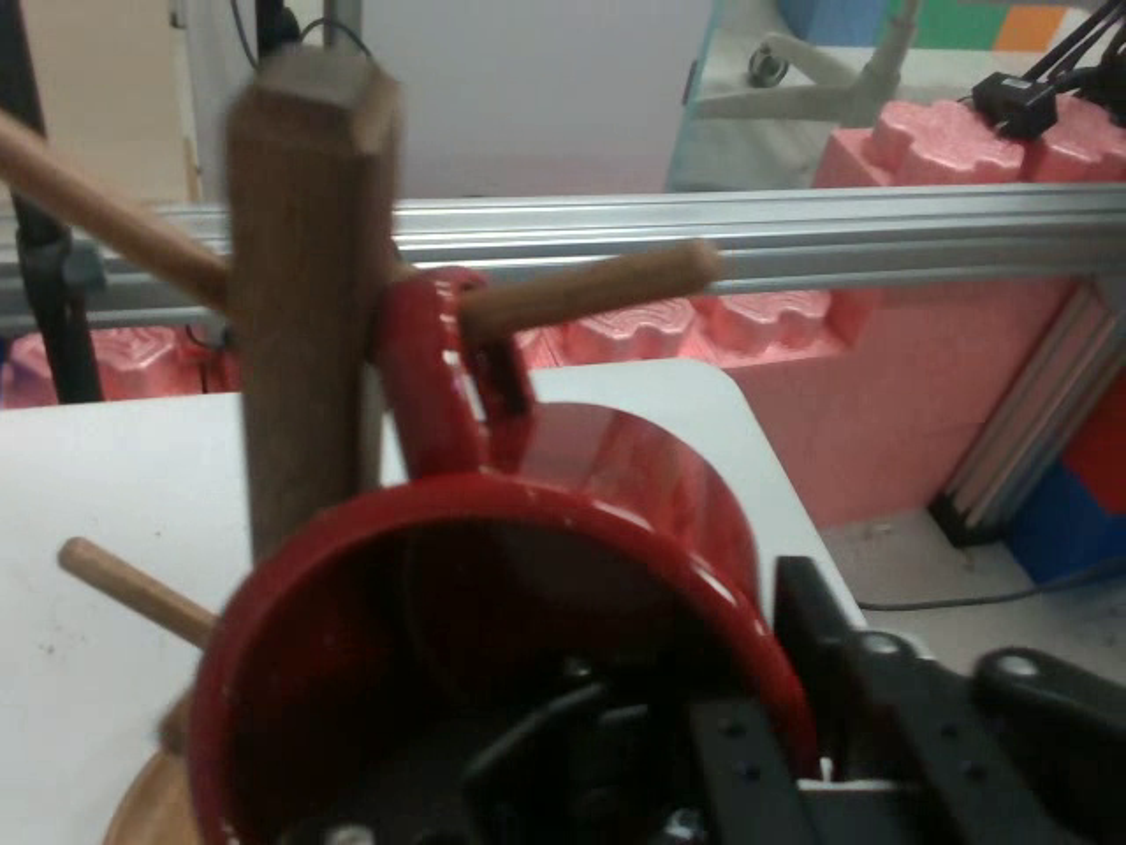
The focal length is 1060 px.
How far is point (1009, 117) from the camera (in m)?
1.000
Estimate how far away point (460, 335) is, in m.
0.180
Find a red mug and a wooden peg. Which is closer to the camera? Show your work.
Red mug: pixel (396, 632), depth: about 22.7 cm
Wooden peg: pixel (314, 124), depth: about 15.2 cm
Depths: 15.2 < 22.7
Closer: wooden peg
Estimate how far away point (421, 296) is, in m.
0.180
